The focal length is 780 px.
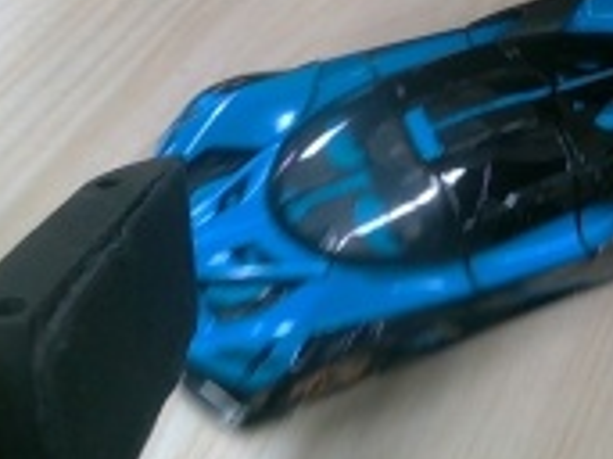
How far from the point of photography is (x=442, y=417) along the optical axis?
0.161 metres

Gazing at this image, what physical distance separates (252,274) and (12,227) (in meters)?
0.065

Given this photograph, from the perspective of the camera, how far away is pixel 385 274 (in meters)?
0.150

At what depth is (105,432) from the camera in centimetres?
7.5

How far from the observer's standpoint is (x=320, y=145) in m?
0.163

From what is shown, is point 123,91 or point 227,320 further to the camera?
point 123,91

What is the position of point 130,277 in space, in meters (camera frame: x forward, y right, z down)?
(0.080, -0.017, 0.005)

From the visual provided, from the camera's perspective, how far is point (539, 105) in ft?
0.495

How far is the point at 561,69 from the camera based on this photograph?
15.7 cm

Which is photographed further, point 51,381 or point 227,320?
point 227,320

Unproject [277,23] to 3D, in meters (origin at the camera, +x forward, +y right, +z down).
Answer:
(0.207, -0.007, -0.055)

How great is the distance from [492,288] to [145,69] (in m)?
0.108

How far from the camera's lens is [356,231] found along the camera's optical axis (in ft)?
0.503

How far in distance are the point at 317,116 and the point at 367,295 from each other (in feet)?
0.137

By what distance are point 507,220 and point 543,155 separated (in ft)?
0.048

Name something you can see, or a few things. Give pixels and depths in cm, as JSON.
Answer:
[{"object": "car", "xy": [485, 181], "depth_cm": 14.8}]

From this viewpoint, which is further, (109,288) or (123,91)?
(123,91)

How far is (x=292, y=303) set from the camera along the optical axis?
0.149 meters
